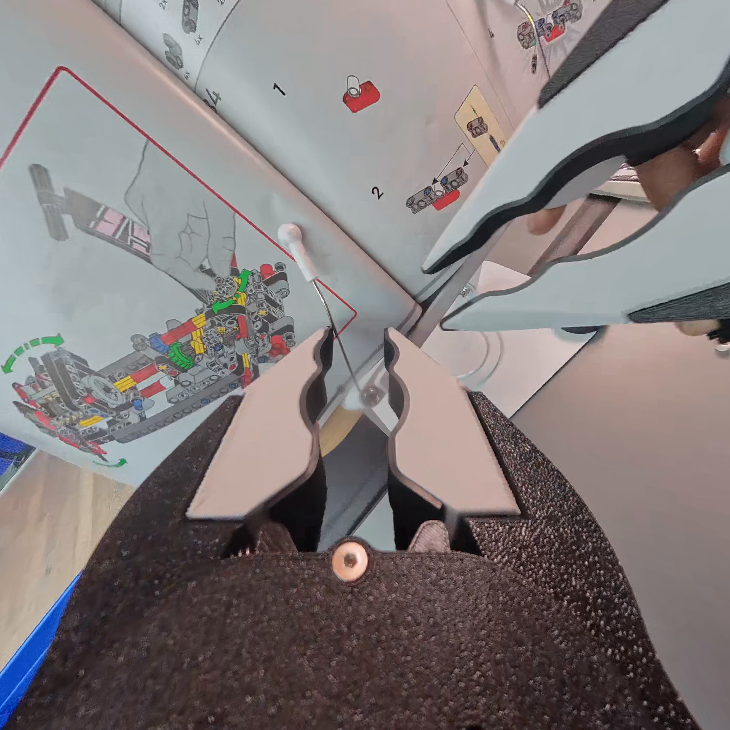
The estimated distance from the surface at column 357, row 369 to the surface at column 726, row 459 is 254 millimetres.
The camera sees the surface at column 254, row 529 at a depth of 62 millimetres.
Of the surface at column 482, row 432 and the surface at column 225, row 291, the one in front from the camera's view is the surface at column 482, row 432.
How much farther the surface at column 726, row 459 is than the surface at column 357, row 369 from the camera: 35 millimetres.
